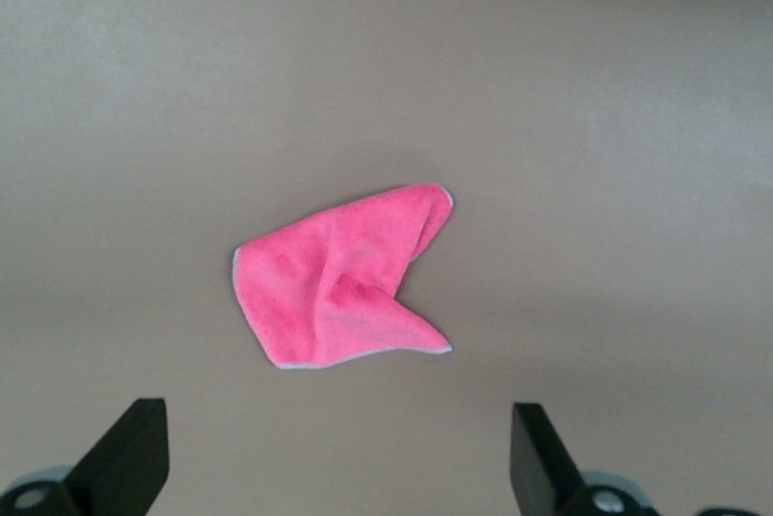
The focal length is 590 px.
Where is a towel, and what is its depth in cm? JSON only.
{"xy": [342, 283], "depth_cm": 56.2}
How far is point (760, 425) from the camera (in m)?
0.609
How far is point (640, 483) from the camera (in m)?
0.610
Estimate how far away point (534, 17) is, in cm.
56.0
